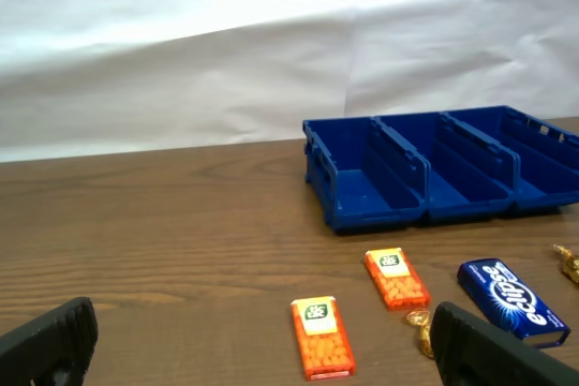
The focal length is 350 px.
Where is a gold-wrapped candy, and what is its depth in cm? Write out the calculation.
Pixel: (419, 315)
Endpoints: (417, 309), (421, 351)
Size in the image = √((421 − 417)² + (351 − 309)²) = 42 px
Actual size ≈ 3.5 cm
Depth = focal length × actual size ÷ size in the image = 350 × 3.5 ÷ 42 = 29.2 cm
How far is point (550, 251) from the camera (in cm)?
35.2
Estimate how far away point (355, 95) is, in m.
0.60
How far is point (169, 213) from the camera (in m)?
0.45
